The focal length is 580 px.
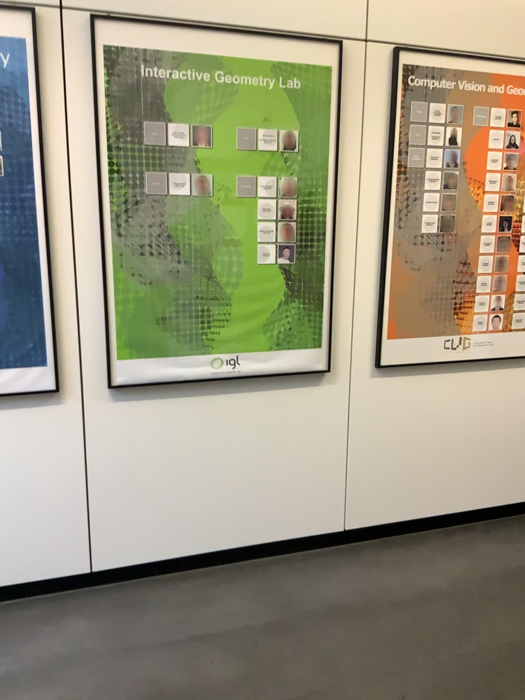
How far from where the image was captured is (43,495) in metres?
2.24

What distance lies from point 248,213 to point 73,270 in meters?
0.68

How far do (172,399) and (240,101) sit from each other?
1157mm

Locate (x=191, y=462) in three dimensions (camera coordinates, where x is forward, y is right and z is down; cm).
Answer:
(240, -29, 49)

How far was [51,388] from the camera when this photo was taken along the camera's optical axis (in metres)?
2.16

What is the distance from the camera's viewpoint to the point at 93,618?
2.16 meters

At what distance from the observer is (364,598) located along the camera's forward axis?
2301mm

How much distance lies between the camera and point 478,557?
259 cm

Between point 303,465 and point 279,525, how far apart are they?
296 mm

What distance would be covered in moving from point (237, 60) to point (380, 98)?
0.60 metres

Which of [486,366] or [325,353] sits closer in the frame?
[325,353]

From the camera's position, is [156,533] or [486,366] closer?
[156,533]

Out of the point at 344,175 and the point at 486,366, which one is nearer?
the point at 344,175

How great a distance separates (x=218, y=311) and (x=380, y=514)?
127 centimetres

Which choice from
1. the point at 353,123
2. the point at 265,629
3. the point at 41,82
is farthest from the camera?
the point at 353,123

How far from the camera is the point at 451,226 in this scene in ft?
8.26

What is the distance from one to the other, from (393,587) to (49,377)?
1.59 metres

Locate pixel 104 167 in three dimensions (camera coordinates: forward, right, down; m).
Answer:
(2.05, -0.55, -0.61)

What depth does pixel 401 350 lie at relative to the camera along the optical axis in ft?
8.48

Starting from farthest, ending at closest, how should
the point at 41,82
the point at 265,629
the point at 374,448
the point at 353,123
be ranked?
the point at 374,448
the point at 353,123
the point at 265,629
the point at 41,82

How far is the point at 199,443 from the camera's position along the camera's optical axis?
7.86 ft

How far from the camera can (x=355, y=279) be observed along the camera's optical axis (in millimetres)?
2457

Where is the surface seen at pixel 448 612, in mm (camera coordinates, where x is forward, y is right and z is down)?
(2229, 713, 1030)
